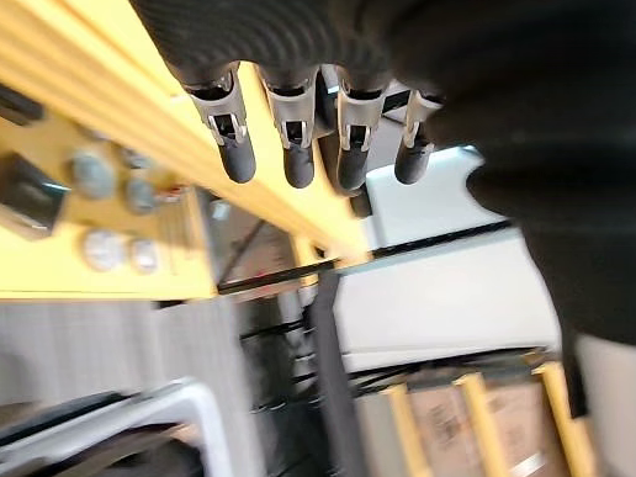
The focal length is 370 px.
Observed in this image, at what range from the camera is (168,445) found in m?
0.380

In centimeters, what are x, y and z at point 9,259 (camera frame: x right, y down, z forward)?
(-47.9, 3.3, 58.2)

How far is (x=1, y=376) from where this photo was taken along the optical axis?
70.6 cm

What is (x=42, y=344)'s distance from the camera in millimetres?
799

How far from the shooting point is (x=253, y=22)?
0.075 m

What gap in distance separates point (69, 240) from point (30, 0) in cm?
65.8

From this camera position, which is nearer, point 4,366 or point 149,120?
point 149,120

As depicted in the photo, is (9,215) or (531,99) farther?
(9,215)

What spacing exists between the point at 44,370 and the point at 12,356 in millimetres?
72

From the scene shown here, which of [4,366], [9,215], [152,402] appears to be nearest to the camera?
[152,402]

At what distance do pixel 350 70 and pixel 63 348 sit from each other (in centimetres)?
98.8

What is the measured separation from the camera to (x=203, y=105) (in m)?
0.123

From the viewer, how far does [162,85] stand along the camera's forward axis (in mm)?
208

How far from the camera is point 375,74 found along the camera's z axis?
96 mm

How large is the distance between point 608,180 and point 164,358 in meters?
1.268

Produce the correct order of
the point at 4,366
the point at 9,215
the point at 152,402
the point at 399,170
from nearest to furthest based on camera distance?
the point at 399,170 < the point at 152,402 < the point at 9,215 < the point at 4,366

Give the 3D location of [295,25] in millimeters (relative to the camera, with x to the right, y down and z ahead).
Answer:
(-4, -42, 74)

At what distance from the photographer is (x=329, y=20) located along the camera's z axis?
0.230 feet

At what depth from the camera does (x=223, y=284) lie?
3.501ft

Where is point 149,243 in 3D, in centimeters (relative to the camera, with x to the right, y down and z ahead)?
(-39.2, 1.2, 87.4)

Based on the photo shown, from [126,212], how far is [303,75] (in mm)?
837

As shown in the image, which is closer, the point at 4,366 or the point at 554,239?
the point at 554,239

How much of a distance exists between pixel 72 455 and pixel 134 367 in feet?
2.599
